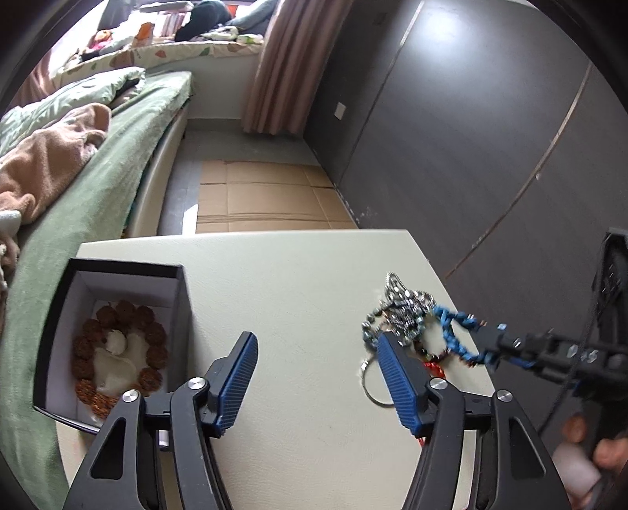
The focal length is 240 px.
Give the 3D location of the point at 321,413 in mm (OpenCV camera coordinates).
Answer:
(4, 108, 163)

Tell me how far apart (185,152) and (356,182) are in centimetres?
94.7

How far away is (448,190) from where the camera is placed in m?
0.606

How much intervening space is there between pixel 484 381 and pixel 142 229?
2.266 ft

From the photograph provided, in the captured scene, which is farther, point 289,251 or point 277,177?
point 277,177

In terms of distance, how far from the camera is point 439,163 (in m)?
0.620

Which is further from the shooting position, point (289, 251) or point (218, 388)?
point (289, 251)

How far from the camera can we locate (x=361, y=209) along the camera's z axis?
40.27 inches

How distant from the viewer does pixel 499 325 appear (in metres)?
0.482

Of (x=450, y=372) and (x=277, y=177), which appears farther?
(x=277, y=177)

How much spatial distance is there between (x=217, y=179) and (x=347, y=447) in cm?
113.9

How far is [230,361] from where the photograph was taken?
85mm

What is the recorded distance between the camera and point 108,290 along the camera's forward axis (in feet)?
0.441

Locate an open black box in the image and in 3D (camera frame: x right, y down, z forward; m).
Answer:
(117,275), at (-0.141, 0.002, 0.130)

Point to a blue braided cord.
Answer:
(449,334)

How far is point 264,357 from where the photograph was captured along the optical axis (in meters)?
0.179

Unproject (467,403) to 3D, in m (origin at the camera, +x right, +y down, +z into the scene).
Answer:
(0.052, 0.044, 0.062)

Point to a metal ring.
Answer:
(373,386)

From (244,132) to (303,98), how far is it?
0.452m

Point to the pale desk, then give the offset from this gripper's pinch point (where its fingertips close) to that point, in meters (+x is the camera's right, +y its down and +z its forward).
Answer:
(298,282), offset (-0.017, -0.025, 0.102)

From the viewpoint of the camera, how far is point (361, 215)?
1.026 metres
